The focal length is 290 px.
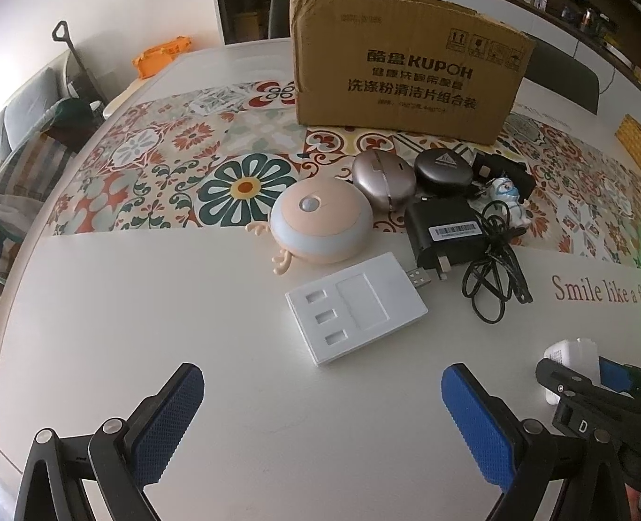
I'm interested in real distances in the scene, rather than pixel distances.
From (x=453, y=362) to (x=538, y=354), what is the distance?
77 millimetres

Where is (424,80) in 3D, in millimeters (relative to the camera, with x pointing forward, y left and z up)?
(225, -98, 175)

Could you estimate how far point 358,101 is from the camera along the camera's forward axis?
256 millimetres

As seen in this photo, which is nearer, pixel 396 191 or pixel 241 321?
pixel 241 321

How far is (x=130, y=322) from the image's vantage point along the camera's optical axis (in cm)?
17.9

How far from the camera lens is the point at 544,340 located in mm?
165

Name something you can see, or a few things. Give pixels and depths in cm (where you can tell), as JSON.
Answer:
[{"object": "rose-gold oval case", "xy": [382, 179], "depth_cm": 20.7}, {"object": "coiled cable", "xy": [504, 259]}, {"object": "white flat USB hub", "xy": [356, 308], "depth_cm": 16.7}, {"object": "black round case", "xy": [443, 167], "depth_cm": 21.9}, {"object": "small white figurine", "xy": [511, 200], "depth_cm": 21.3}, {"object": "peach round night light", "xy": [321, 221], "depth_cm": 18.1}]

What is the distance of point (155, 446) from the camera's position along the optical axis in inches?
2.41

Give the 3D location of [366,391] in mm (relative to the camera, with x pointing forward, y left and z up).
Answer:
(156, -27, -76)

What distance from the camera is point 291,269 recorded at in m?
0.199

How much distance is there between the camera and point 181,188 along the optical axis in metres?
0.248

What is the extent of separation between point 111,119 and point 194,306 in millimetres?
436

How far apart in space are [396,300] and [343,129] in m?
0.206

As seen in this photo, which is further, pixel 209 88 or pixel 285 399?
pixel 209 88

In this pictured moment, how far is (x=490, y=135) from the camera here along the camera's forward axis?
0.872ft

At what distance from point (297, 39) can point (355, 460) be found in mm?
319

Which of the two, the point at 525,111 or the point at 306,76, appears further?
the point at 525,111

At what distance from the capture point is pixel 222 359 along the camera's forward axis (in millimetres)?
166
